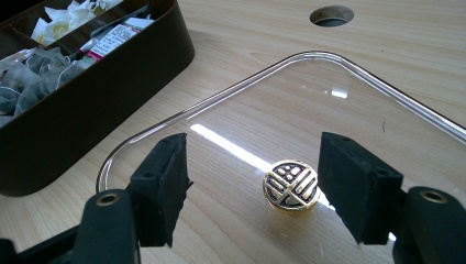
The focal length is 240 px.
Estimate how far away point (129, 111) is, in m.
0.246
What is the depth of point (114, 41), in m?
0.247
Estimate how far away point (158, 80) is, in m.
0.259
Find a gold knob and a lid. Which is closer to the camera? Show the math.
Gold knob: pixel (289, 185), depth: about 13.8 cm
Lid: pixel (330, 99), depth: about 21.0 cm
Comparison: 13.8 < 21.0
Answer: gold knob
